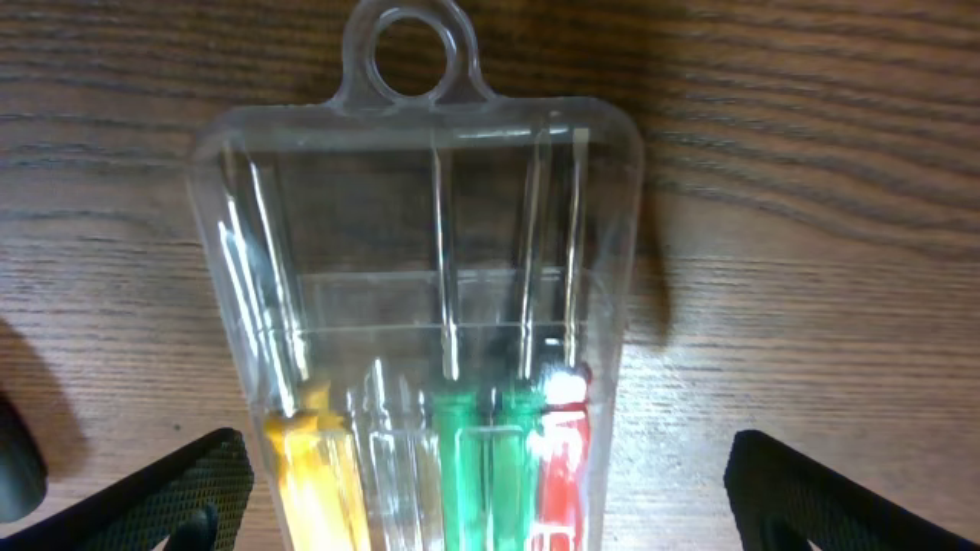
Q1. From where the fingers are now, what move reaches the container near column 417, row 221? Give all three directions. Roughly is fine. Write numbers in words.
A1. Left: fourteen millimetres / up: forty millimetres / forward: twenty-two millimetres.

